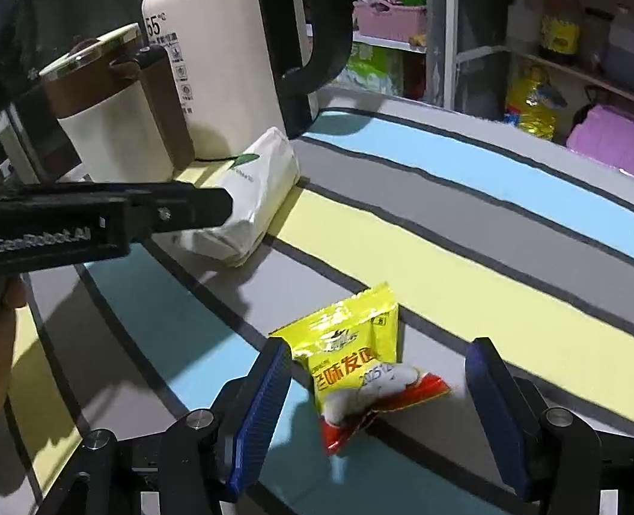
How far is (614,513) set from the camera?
0.080 meters

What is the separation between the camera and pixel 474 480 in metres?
0.111

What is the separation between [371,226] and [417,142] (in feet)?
0.323

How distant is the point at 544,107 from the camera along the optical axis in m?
0.866

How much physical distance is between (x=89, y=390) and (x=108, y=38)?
0.222 meters

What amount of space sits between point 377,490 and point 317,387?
4.6 cm

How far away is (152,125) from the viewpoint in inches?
10.01

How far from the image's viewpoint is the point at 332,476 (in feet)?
0.406

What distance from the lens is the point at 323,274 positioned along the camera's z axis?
19.4 centimetres

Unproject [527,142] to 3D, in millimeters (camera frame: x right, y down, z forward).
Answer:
(161, -91, 243)

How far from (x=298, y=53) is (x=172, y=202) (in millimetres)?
190

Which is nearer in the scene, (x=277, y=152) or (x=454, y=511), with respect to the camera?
(x=454, y=511)

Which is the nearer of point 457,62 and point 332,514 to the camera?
point 332,514

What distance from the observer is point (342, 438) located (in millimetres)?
121

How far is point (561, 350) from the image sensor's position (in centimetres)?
13.6

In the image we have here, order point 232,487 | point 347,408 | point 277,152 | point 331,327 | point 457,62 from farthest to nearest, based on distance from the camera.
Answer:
point 457,62 → point 277,152 → point 331,327 → point 347,408 → point 232,487

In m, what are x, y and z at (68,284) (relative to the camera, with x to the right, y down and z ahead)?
(-0.185, 0.020, 0.226)

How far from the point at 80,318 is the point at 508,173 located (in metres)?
0.302

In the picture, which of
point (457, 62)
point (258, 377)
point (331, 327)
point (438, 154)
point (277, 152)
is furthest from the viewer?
point (457, 62)

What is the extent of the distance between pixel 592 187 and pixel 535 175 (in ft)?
0.145

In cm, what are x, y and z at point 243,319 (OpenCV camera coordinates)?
(-3.8, 3.1, 18.3)

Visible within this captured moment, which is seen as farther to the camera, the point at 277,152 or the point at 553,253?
the point at 277,152

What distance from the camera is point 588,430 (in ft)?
0.194
